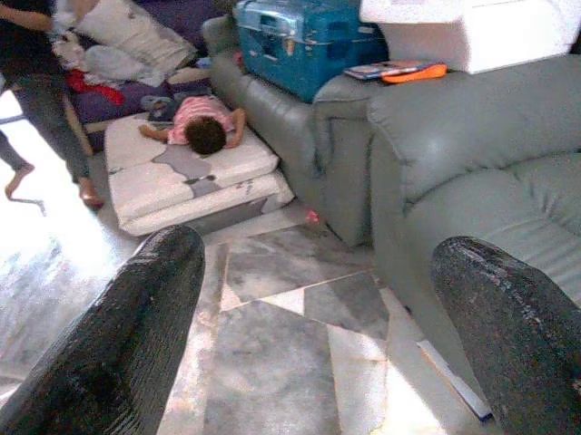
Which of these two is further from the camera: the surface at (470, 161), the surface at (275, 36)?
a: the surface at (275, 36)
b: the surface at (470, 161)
a
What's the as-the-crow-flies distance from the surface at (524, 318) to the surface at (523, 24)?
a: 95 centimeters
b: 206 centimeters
a
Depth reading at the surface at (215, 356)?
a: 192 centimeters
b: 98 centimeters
b
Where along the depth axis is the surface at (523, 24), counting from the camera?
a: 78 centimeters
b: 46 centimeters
a
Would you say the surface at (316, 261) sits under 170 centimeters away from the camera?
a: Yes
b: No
a
